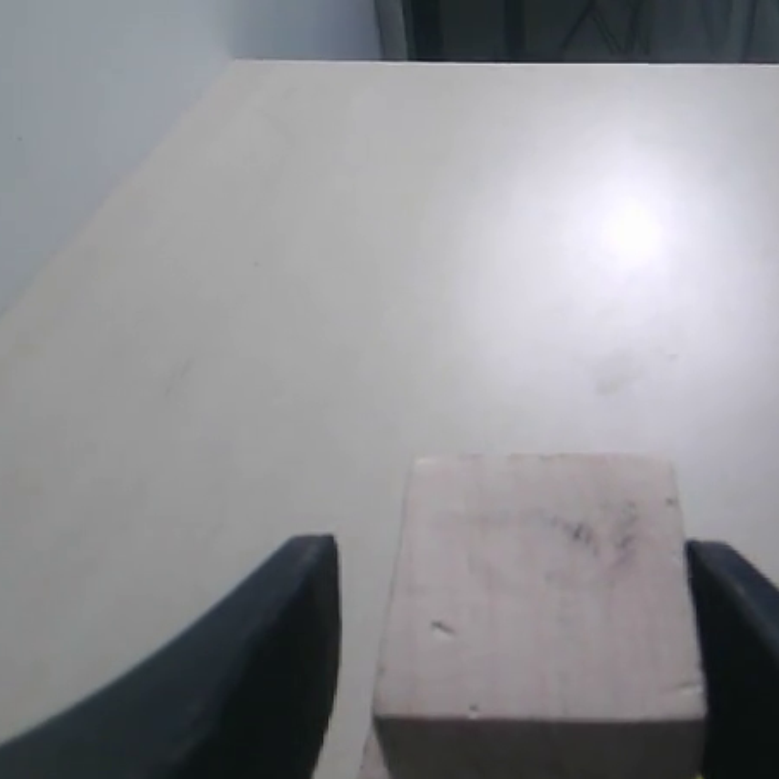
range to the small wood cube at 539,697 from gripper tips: 0.9 in
